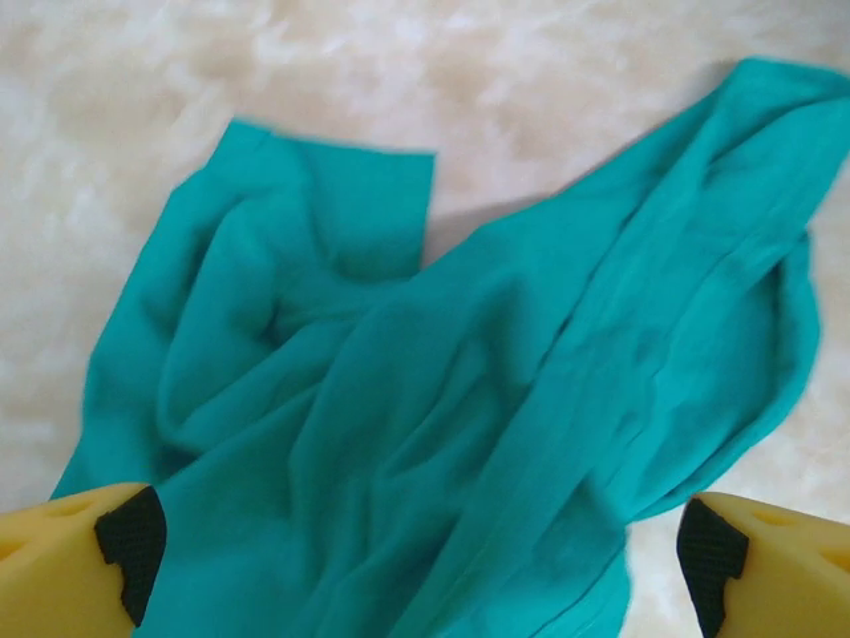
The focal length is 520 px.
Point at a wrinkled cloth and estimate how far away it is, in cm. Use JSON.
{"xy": [438, 400], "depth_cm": 16.9}
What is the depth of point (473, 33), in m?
0.312
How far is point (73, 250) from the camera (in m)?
0.243
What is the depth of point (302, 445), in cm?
16.2
